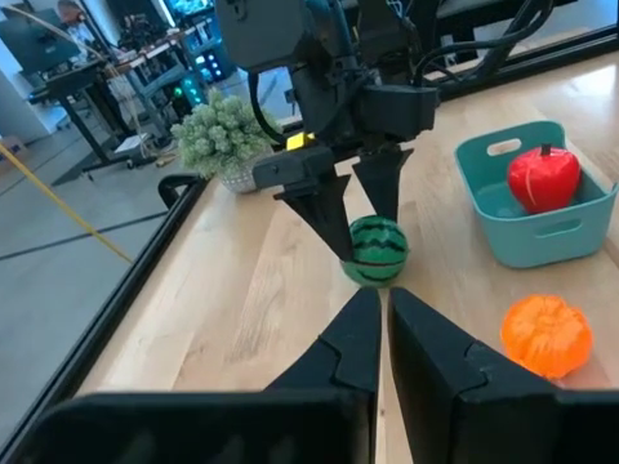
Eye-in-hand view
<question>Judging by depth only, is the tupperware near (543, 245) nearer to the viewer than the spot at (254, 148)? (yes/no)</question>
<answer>Yes</answer>
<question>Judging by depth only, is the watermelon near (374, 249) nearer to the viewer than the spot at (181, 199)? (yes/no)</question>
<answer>Yes</answer>
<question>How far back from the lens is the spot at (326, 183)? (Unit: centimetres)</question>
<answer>30.0 cm</answer>
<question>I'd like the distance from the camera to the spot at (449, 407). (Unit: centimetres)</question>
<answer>6.1 cm</answer>
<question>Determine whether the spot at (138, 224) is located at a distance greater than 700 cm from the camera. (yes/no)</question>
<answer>No</answer>
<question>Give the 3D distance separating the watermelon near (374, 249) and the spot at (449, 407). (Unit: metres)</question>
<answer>0.292 m</answer>
